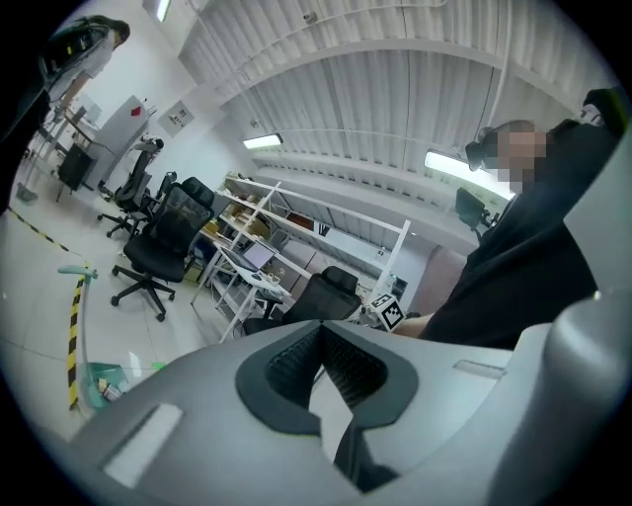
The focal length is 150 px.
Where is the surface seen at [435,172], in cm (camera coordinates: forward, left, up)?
(160.5, -163.9, 108.6)

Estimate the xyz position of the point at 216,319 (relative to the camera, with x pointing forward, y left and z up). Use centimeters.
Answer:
(144.1, 116.4, -79.8)

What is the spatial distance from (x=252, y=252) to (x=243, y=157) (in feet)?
11.175

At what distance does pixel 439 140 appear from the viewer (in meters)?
1.212

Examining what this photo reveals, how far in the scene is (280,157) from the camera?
10.309 ft

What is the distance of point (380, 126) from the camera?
5.030 feet

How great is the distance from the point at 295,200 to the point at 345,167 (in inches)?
41.05

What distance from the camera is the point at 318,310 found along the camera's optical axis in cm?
126.5

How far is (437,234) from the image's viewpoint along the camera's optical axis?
2.025 m

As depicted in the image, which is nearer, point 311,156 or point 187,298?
point 187,298

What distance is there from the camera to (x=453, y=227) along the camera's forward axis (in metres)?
1.805

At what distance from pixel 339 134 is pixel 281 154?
1677 millimetres

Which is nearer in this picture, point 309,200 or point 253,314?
point 253,314

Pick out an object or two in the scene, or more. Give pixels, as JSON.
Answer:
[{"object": "dustpan", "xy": [104, 381]}]

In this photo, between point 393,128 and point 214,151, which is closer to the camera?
point 393,128

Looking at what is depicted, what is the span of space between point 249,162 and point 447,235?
4884mm

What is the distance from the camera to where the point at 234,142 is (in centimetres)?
298.3

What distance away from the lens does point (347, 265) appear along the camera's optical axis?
210.4 cm
